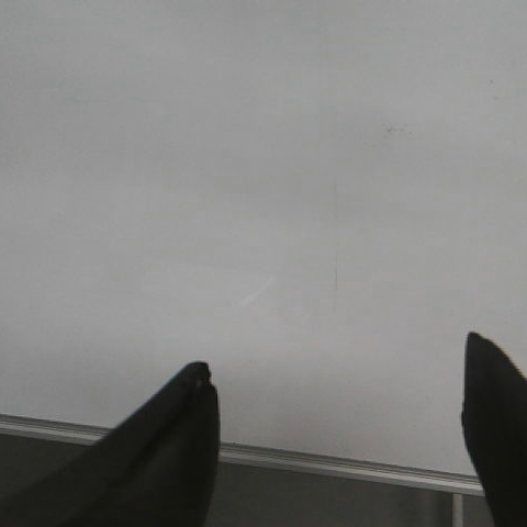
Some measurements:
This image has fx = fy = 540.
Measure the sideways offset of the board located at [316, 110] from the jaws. It's 13mm to the left.
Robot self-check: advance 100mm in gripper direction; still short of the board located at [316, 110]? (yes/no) Yes
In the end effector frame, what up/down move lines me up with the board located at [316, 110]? Move 40mm up.
